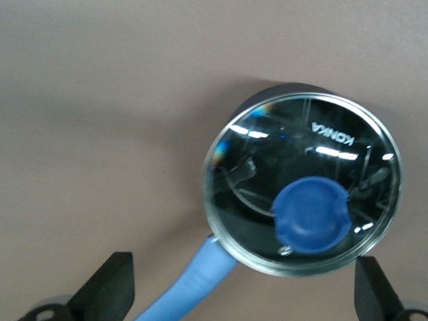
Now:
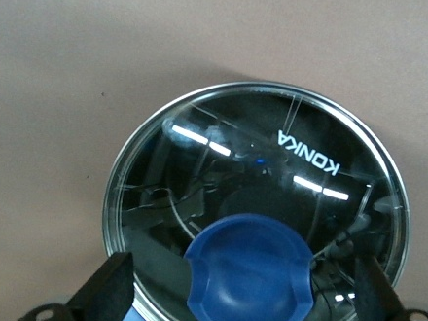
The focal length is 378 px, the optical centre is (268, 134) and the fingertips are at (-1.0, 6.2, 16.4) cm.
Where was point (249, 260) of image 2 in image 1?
[309, 205]
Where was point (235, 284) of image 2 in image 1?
[303, 220]
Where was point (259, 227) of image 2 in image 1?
[314, 183]
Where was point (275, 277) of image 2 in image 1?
[326, 212]
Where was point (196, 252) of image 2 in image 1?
[279, 204]
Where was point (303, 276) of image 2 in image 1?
[342, 209]
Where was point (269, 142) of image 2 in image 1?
[307, 131]
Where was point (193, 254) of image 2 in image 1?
[277, 206]
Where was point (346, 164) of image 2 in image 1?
[357, 136]
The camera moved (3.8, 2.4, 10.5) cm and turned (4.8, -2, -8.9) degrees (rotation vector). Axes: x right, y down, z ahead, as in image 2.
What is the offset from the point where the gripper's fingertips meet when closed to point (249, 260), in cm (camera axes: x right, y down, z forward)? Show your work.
Same point in image 1: (309, 205)
Lens distortion: small
Corrected for the turn = (309, 205) rotated by (-4.8, 2, 8.9) degrees = (309, 245)
Shift in x = 309 − 249 = 60 px
Pixels from centre = 309 − 268 = 41 px
Depth = (focal length × move right − pixels from centre × move ahead) ÷ shift = (378 × 3.8 − 41 × 10.5) ÷ 60 = (1436.4 − 430.5) ÷ 60 = 1005.9 ÷ 60 = 16.8 cm
Right of the camera = (x − centre x) × depth ÷ focal length = (249 − 268) × 16.8 ÷ 378 = -0.8 cm
Down from the camera = (y − centre y) × depth ÷ focal length = (260 − 134) × 16.8 ÷ 378 = 5.6 cm
Offset = (right, down, depth) − fingertips = (-0.8, 5.6, 16.8) − (-1.0, 6.2, 16.4) = (0.2, -0.6, 0.4) cm
Between the fingers? yes
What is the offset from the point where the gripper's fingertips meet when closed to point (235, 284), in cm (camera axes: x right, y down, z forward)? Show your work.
Same point in image 1: (303, 220)
Lens distortion: small
Corrected for the turn = (303, 220) rotated by (-4.8, 2, 8.9) degrees = (301, 260)
Shift in x = 301 − 235 = 66 px
Pixels from centre = 301 − 268 = 33 px
Depth = (focal length × move right − pixels from centre × move ahead) ÷ shift = (378 × 3.8 − 33 × 10.5) ÷ 66 = (1436.4 − 346.5) ÷ 66 = 1089.9 ÷ 66 = 16.5 cm
Right of the camera = (x − centre x) × depth ÷ focal length = (235 − 268) × 16.5 ÷ 378 = -1.4 cm
Down from the camera = (y − centre y) × depth ÷ focal length = (284 − 134) × 16.5 ÷ 378 = 6.5 cm
Offset = (right, down, depth) − fingertips = (-1.4, 6.5, 16.5) − (-1.0, 6.2, 16.4) = (-0.4, 0.3, 0.1) cm
Between the fingers? yes
